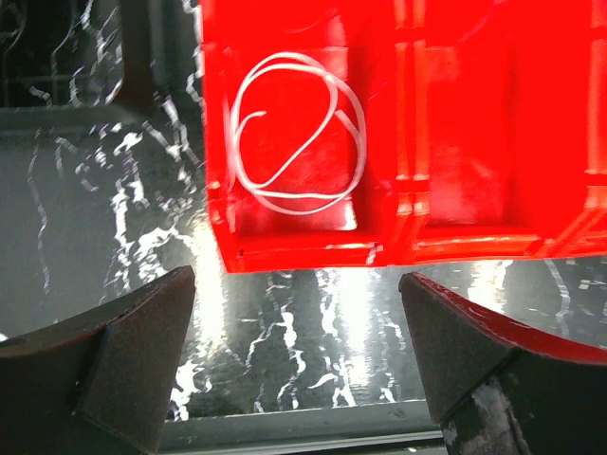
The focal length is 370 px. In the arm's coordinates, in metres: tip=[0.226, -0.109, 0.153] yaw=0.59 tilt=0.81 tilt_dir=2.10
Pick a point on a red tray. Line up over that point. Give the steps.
Red tray: pixel (481, 95)
Spot straight below the gripper: (292, 250)
Gap right in the picture ~ 0.151 m
Gap up in the picture ~ 0.121 m
Picture right, in the arm's axes = (cos(yaw), sin(yaw)) = (cos(0.59), sin(0.59)) = (0.831, 0.556)
Picture up, in the arm's axes = (-sin(yaw), cos(yaw)) = (-0.556, 0.831)
Move = gap right * picture right + gap up * picture up = 0.151 * (0.831, 0.556) + 0.121 * (-0.556, 0.831) = (0.058, 0.185) m
Target = tip + move = (0.226, -0.109) + (0.058, 0.185) = (0.284, 0.076) m
Length of the move = sqrt(0.058**2 + 0.185**2) = 0.194 m
Lined up before the move (within 0.02 m)? 0.194 >= 0.02, so no
